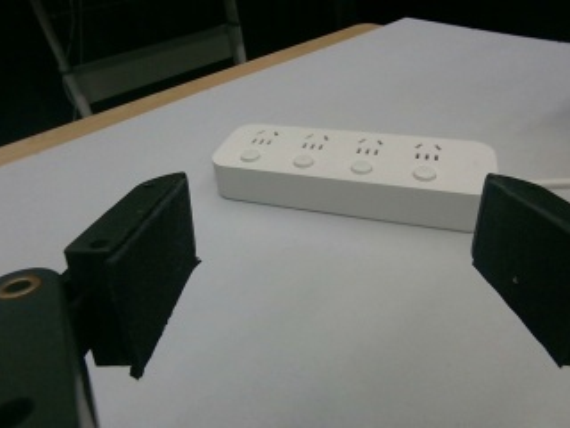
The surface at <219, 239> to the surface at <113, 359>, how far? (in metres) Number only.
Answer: 0.193
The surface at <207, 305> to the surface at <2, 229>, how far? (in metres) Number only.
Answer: 0.198
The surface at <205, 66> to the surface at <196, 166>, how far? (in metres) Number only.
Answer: 1.735
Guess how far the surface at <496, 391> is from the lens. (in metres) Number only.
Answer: 0.168
